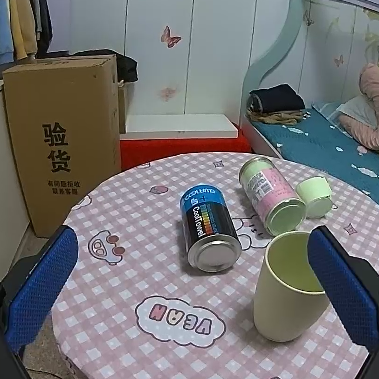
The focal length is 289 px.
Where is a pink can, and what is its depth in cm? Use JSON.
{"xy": [270, 201], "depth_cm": 39.3}
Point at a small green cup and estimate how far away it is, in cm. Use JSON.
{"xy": [316, 194], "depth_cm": 42.5}
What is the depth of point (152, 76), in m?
1.771
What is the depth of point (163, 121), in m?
1.756
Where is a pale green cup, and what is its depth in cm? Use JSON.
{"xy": [286, 287], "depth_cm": 20.1}
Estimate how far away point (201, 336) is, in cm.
25.6
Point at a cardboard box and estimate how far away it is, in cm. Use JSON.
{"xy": [65, 138], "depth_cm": 109.8}
